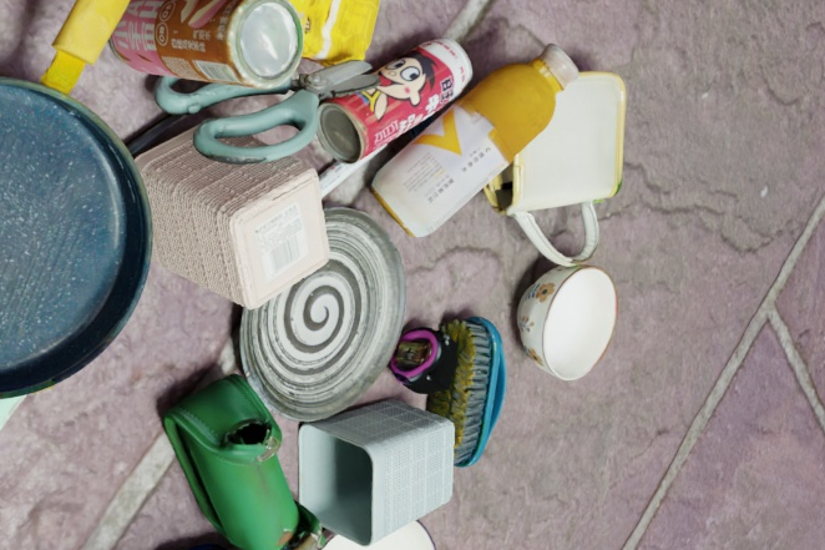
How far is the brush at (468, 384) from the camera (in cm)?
106.1
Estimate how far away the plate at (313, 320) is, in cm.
93.7
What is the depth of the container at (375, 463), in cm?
97.9
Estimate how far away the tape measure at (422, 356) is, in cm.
100.4
